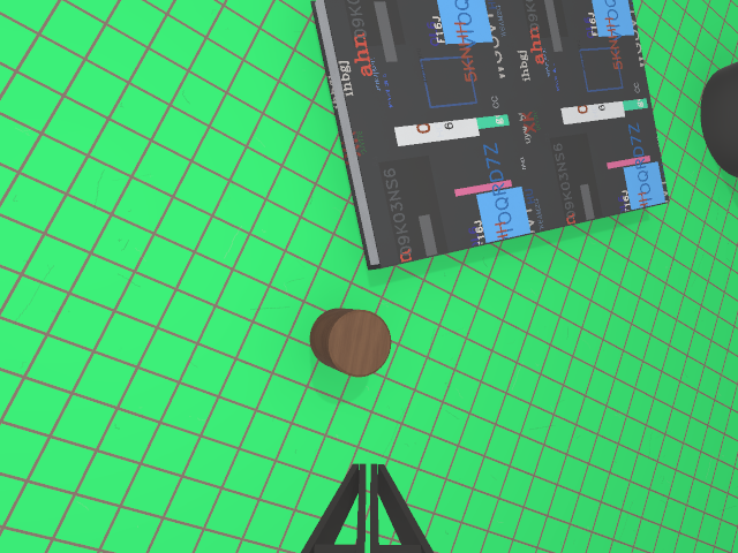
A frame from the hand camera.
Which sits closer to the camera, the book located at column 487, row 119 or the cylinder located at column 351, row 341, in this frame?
The cylinder
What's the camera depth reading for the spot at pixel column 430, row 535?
28.9 centimetres
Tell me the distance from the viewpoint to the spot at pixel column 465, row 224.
28.2 centimetres
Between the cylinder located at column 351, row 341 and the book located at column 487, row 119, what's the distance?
15.3 centimetres
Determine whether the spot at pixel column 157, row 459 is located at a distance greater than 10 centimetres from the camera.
Yep
